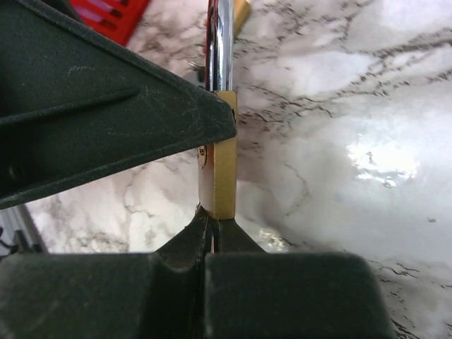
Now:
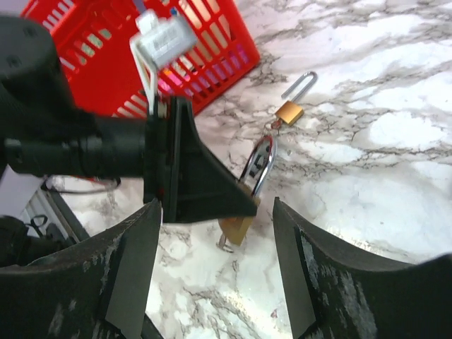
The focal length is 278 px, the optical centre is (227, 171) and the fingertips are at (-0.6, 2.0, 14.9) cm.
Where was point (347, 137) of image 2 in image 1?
[335, 33]
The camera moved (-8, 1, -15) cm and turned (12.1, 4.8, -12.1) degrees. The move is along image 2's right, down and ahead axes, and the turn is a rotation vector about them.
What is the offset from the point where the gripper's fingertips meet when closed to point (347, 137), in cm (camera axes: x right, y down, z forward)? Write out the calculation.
In image 1: (335, 33)
Lens distortion: small
Without the rotation = (335, 33) rotated by (-12.1, -4.8, 12.1) degrees = (321, 123)
Shift in x = 321 - 347 = -26 px
Pixels from centre = 321 - 227 = 94 px
Depth = (focal length * move right - pixels from centre * move ahead) / shift = (278 * (-8) - 94 * (-15)) / (-26) = (-2224 - (-1410)) / (-26) = -814 / (-26) = 31.3 cm
Right of the camera = (x - centre x) * depth / focal length = (347 - 227) * 31.3 / 278 = 13.5 cm
Down from the camera = (y - centre y) * depth / focal length = (137 - 171) * 31.3 / 278 = -3.8 cm
From the fingertips = (right, down, depth) - fingertips = (13.5, -3.8, 31.3) - (-0.6, 2.0, 14.9) = (14.1, -5.8, 16.4) cm
Between the fingers? no
